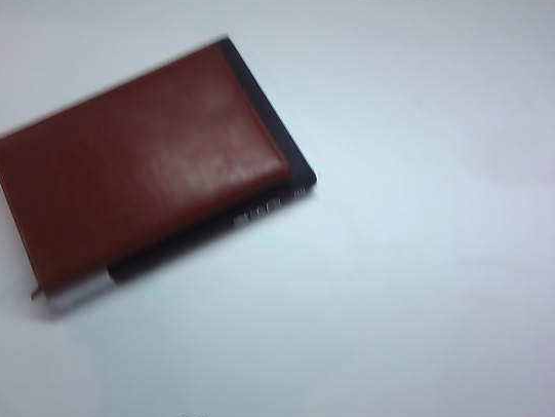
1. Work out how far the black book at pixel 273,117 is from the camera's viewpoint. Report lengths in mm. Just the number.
421
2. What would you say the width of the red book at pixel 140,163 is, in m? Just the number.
0.156
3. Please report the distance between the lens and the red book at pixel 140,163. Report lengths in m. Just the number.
0.392
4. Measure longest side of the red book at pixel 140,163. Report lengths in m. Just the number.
0.242
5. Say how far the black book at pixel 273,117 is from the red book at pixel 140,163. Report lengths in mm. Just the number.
127
